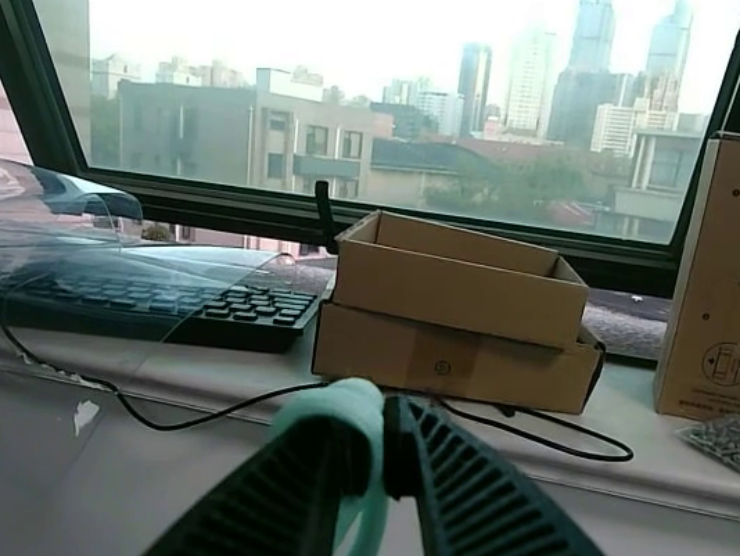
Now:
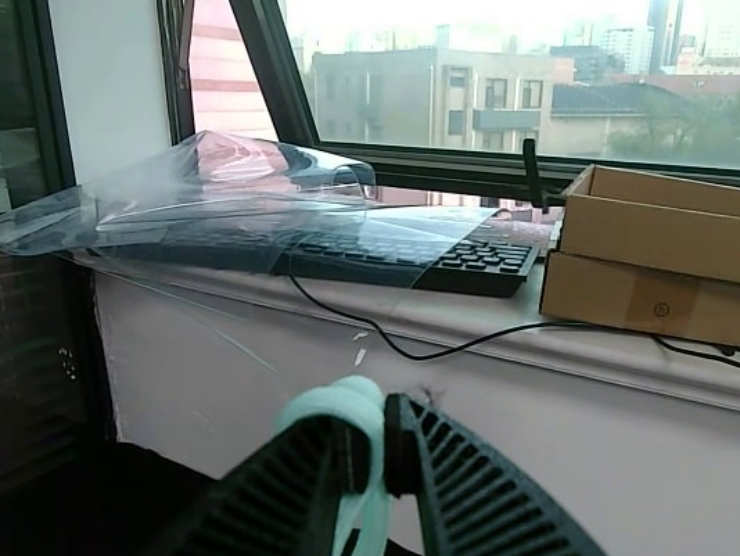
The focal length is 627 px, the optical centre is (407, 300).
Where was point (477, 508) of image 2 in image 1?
on the gripper
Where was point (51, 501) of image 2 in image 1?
out of view
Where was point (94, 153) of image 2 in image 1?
out of view
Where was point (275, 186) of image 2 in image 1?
[17, 213]
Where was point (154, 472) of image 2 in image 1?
out of view
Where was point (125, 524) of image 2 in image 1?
out of view
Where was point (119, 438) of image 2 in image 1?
out of view
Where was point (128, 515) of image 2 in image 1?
out of view
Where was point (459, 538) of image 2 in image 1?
on the gripper
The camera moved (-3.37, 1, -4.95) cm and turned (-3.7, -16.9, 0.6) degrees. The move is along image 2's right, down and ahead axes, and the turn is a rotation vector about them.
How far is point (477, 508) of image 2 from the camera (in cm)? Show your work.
Same point in image 1: it moves with the camera, so can't triangulate
Estimated depth ≈ 9.8 cm
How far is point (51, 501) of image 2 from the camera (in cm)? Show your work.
Same point in image 1: out of view, so can't triangulate
Estimated depth ≈ 78.8 cm
